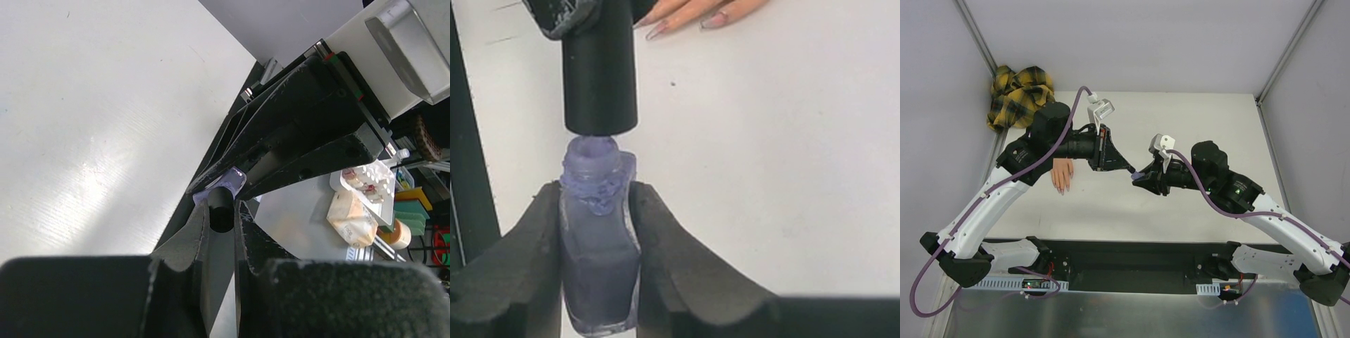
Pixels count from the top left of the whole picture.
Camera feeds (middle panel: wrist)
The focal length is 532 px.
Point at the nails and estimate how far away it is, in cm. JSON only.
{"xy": [715, 21], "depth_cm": 51.4}
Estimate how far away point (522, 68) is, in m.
0.522
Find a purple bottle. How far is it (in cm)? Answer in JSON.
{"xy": [601, 284], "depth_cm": 11.5}
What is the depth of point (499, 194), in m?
0.468
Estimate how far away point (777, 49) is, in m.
0.511
